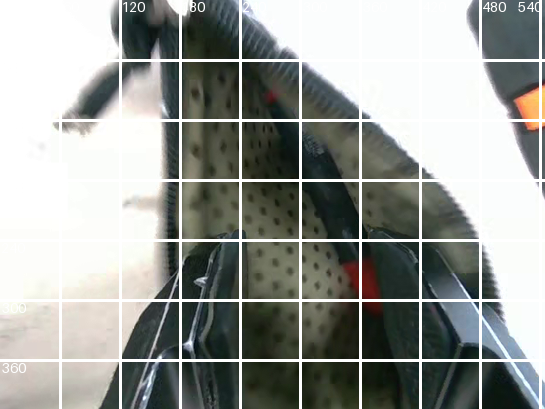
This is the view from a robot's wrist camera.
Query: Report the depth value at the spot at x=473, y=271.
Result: 0.076m
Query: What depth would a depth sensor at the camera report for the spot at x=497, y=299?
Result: 0.071m
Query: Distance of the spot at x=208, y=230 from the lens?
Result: 0.102m
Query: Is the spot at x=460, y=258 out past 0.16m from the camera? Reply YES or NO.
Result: NO
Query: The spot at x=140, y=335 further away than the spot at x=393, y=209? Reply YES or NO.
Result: NO
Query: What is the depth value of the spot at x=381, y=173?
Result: 0.083m
